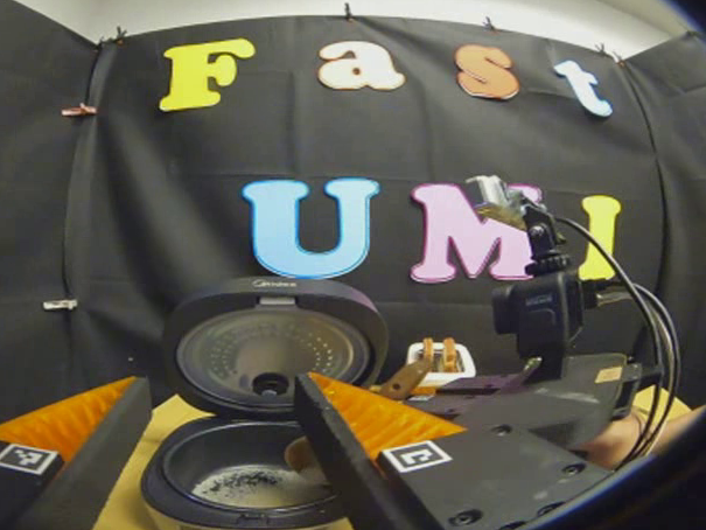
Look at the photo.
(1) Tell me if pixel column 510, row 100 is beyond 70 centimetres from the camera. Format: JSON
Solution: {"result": true}
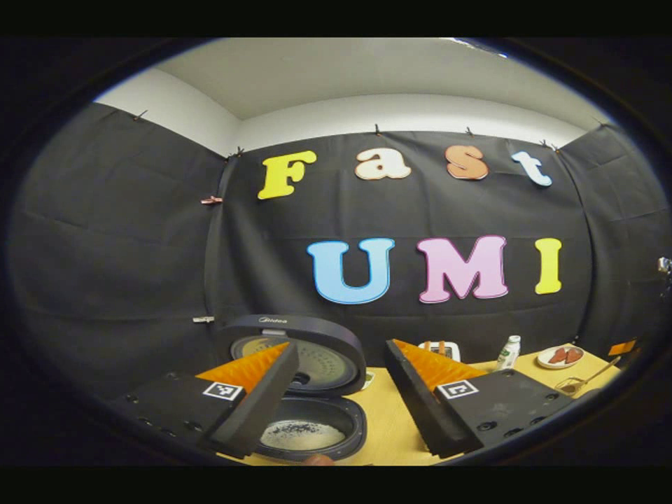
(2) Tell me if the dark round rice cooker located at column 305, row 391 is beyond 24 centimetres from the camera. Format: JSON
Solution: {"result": true}
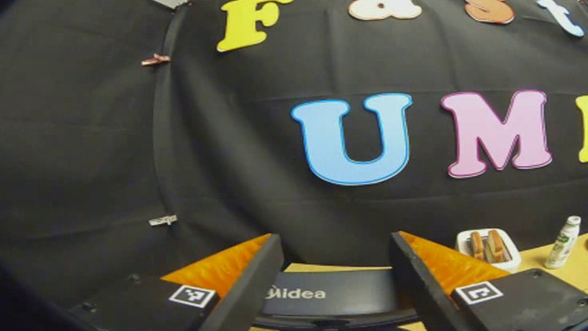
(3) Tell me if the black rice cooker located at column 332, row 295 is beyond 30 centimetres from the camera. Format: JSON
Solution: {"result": false}
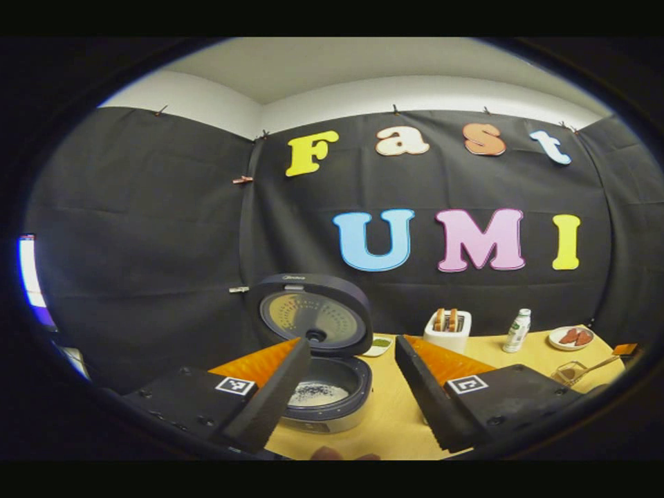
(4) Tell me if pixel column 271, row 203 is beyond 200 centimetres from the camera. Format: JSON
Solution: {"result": false}
